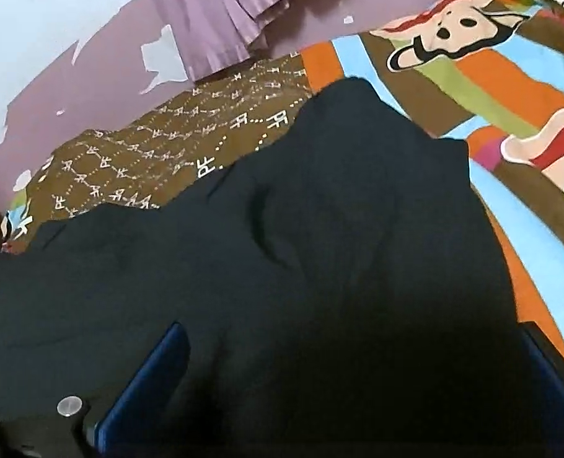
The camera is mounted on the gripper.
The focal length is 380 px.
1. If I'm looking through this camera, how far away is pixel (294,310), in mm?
Close to 155 mm.
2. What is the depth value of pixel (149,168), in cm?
Estimated at 69.9 cm.
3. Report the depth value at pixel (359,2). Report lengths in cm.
Pixel (359,2) sits about 88.6 cm away.
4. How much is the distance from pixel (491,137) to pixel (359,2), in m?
Estimated: 0.750 m.
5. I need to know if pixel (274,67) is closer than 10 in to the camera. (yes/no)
no
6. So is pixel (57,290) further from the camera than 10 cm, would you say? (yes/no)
yes
